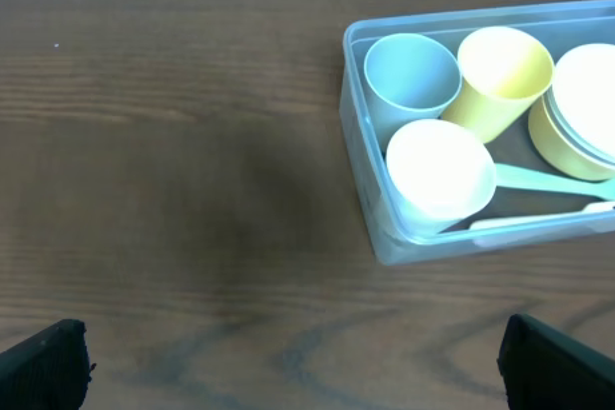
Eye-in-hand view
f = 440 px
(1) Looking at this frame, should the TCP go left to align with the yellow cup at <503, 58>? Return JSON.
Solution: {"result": false}
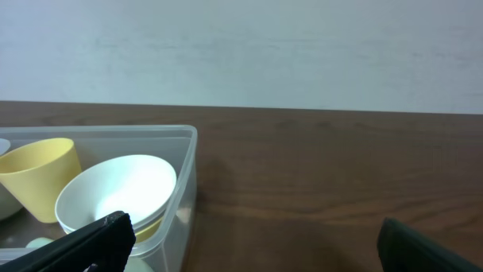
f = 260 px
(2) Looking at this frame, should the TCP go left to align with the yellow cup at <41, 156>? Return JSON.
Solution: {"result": true}
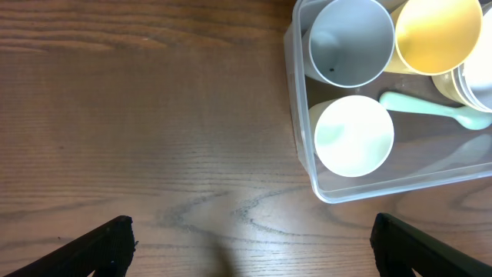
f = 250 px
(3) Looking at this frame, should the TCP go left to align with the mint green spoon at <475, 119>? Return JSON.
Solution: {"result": false}
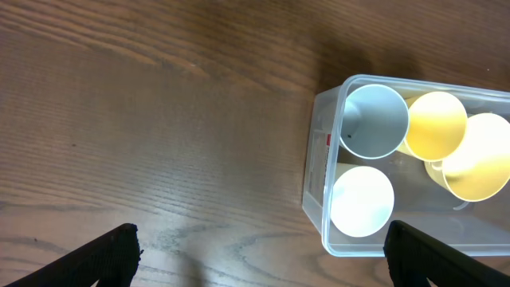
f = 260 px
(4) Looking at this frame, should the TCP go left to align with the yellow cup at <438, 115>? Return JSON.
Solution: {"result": false}
